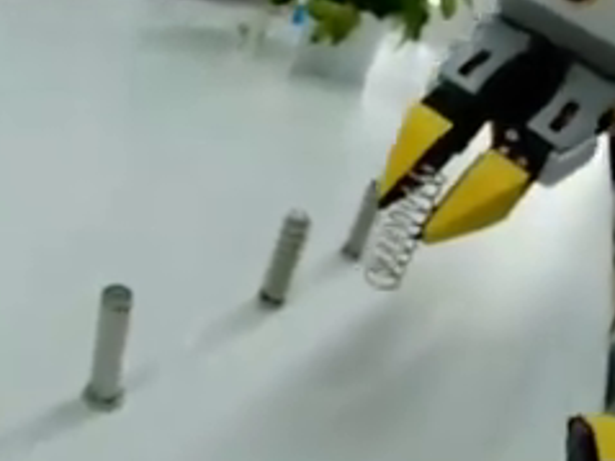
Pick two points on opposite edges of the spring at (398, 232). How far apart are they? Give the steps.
Actual size ≈ 5.2 cm
Opposite edges: (376, 288), (426, 166)
Size in the image = sqrt((426 - 376)^2 + (288 - 166)^2) = 132 px
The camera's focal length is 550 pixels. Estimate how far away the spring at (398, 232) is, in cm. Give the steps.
Depth = focal length * actual size / size in the image = 550 * 5.2 / 132 = 21.7 cm
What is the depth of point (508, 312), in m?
0.36
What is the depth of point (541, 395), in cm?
27.6
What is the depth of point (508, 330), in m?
0.34
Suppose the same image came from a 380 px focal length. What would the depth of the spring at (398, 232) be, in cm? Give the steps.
Depth = focal length * actual size / size in the image = 380 * 5.2 / 132 = 15.0 cm
